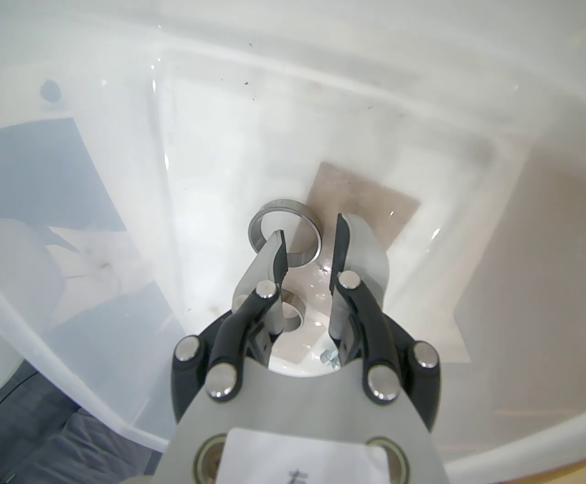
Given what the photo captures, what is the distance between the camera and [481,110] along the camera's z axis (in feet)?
0.312

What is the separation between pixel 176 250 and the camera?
17.8 centimetres

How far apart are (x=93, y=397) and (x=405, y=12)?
27.6cm

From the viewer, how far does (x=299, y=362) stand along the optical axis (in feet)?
0.820

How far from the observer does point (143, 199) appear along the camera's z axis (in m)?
0.154

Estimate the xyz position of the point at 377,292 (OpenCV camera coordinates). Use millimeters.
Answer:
(35, 26, 96)

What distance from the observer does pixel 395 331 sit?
77 millimetres

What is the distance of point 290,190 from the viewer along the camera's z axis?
0.133 meters

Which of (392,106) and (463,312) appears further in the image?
(463,312)

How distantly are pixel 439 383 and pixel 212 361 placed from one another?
0.220 feet

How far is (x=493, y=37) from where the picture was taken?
0.262 ft

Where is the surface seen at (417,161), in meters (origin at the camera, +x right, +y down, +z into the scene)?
(0.062, -0.037, 0.112)

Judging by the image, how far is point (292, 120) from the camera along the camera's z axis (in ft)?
0.364

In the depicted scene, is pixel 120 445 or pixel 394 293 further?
pixel 120 445

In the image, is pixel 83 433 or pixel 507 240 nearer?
pixel 507 240

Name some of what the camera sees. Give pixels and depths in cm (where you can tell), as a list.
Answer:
- steel ring (284,209)
- clear plastic bin (136,192)
- small bolt (328,356): 23.4 cm

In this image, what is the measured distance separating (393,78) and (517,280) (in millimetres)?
116

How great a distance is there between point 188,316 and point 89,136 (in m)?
0.183
